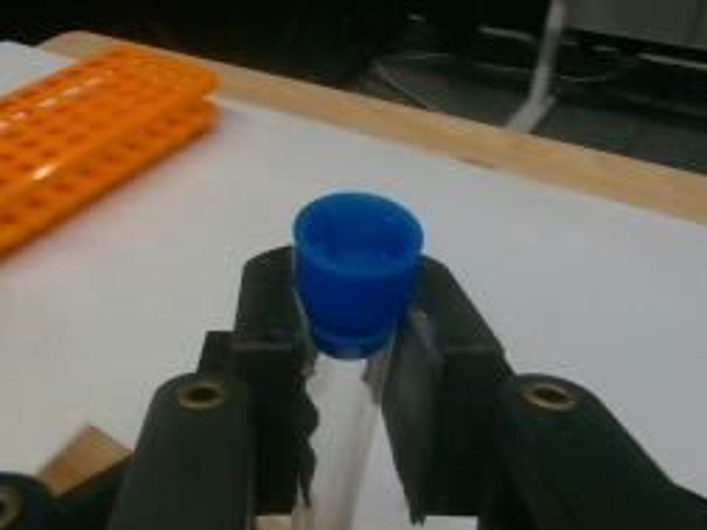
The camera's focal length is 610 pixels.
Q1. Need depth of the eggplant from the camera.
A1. I don't see the eggplant anywhere in the frame.

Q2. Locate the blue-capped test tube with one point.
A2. (346, 354)

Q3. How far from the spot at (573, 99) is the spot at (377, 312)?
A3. ~1.957 m

